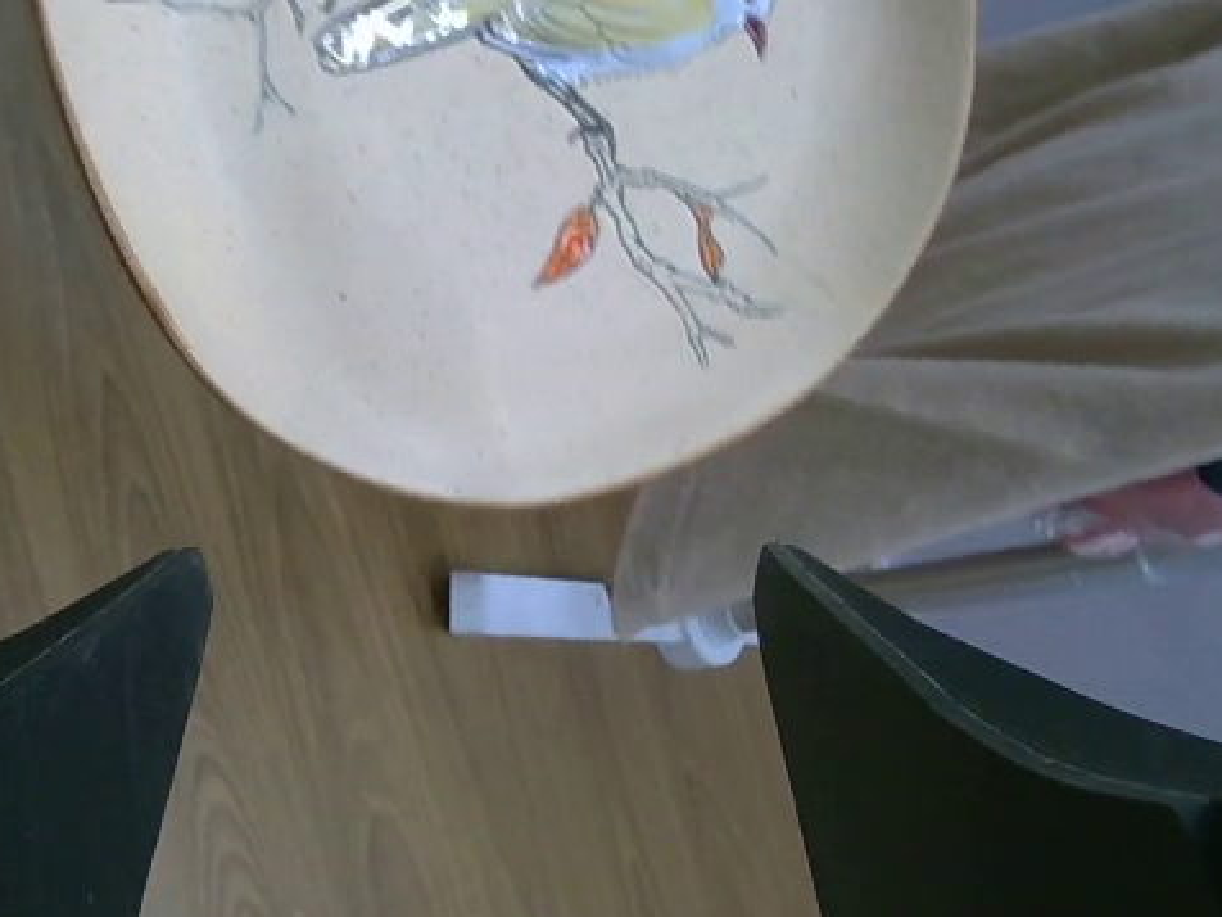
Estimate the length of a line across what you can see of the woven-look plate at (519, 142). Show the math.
Actual span ≈ 18.7 cm
Edge pixels: (86, 159), (953, 159)
Apparent span = 953 - 86 = 867 px
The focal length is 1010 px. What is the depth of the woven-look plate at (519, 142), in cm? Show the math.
Distance = focal length * actual span / apparent span = 1010 * 18.7 / 867 = 21.8 cm
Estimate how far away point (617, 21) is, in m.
0.220
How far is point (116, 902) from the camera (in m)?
0.114
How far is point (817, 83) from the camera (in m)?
0.231
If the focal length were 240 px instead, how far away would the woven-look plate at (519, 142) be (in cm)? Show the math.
Distance = focal length * actual span / apparent span = 240 * 18.7 / 867 = 5.2 cm
